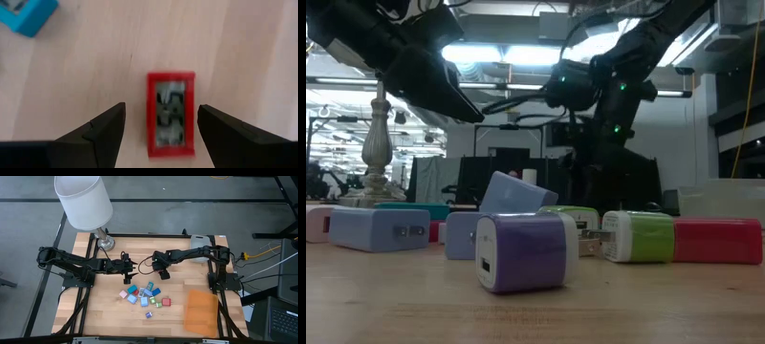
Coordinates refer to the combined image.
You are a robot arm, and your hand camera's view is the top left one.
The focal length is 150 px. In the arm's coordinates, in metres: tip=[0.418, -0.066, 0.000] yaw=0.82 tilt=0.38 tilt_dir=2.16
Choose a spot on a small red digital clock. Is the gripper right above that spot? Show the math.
Small red digital clock: at (171, 112)
Spot straight below the gripper: (163, 108)
Gap right in the image: about 0.006 m
Gap up in the image: about -0.002 m
Image right, in the arm's axes = (cos(yaw), sin(yaw)) = (cos(0.82), sin(0.82)) = (0.682, 0.731)
Image up, in the arm's axes = (-sin(yaw), cos(yaw)) = (-0.731, 0.682)
Move = gap right * image right + gap up * image up = 0.006 * (0.682, 0.731) + (-0.002) * (-0.731, 0.682) = (0.006, 0.003) m
Goal = tip + move = (0.418, -0.066) + (0.006, 0.003) = (0.424, -0.063) m
Distance to move = sqrt(0.006^2 + 0.003^2) = 0.007 m
Lined up (within 0.02 m)? 0.007 < 0.02, so yes
